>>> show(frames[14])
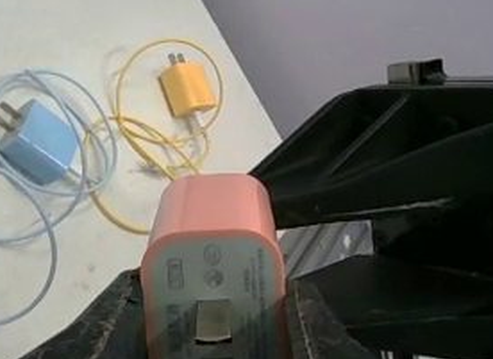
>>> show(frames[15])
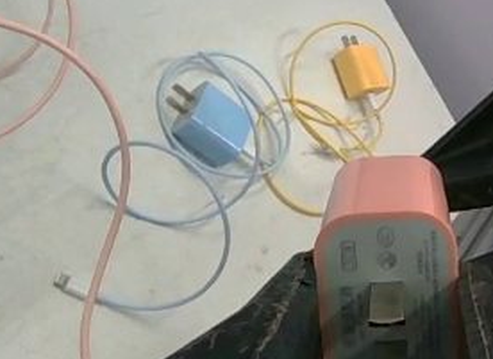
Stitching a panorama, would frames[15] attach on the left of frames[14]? Yes
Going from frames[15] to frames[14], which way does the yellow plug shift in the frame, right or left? Left
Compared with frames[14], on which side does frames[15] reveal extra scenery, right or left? Left
